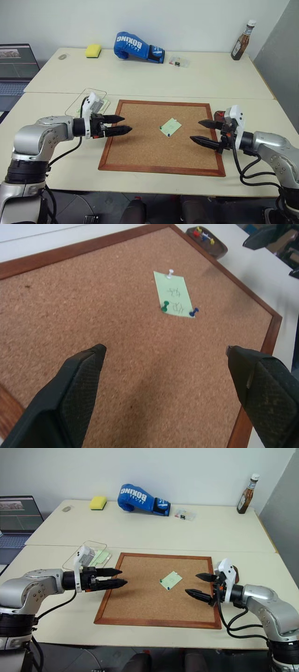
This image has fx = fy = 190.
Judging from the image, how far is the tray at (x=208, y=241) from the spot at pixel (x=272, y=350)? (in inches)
10.4
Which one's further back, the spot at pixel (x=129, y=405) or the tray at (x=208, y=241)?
tray at (x=208, y=241)
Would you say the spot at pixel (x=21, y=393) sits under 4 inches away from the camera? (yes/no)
no
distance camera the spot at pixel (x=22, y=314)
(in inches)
6.3
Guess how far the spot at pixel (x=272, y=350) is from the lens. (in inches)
11.1
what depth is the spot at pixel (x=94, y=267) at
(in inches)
8.8
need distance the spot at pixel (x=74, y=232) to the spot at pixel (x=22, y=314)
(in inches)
6.3
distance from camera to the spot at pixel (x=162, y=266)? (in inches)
11.1
